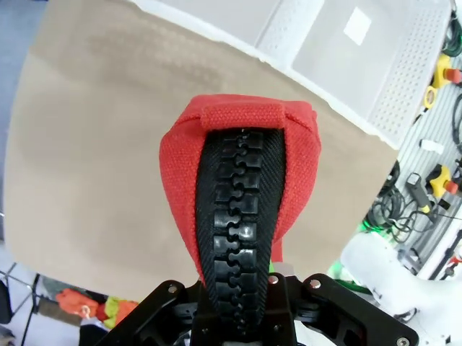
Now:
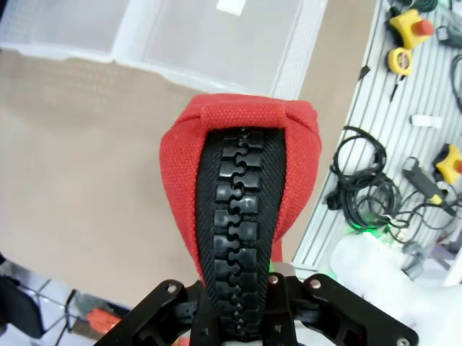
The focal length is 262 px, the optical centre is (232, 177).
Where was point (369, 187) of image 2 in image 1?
[384, 195]
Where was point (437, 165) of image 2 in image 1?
[431, 181]
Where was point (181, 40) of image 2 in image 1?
[312, 53]
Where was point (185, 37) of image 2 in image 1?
[316, 51]
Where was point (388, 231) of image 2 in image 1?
[391, 232]
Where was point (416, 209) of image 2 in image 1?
[411, 215]
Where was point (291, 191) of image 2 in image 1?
on the gripper
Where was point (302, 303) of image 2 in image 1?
on the gripper
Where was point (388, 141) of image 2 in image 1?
[401, 159]
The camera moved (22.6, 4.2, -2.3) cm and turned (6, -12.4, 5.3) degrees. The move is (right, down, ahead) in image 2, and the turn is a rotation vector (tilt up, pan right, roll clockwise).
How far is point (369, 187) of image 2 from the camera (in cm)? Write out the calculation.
Match in image 1: (384, 195)
Lens distortion: too large to triangulate
Estimated depth ≈ 54.2 cm
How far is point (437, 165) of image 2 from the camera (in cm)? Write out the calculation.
Match in image 1: (431, 181)
Lens distortion: too large to triangulate
Estimated depth ≈ 53.0 cm
